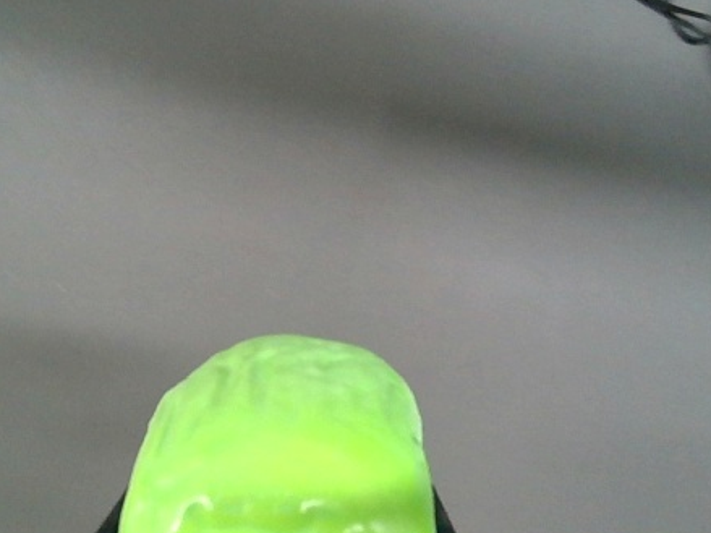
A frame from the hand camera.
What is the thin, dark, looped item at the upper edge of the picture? It appears to be a thin black cable or cord.
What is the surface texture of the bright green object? Glossy and slightly wrinkled
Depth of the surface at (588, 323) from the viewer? 537 mm.
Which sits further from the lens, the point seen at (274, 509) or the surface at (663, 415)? The surface at (663, 415).
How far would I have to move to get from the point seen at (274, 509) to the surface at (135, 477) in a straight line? 32 mm.
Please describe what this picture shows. A bright green, glossy, rounded object appears at the bottom of the view against a plain, blurry grey surface, with thin black strands in the upper right corner.
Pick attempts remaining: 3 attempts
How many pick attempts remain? There are 3 attempts remaining.
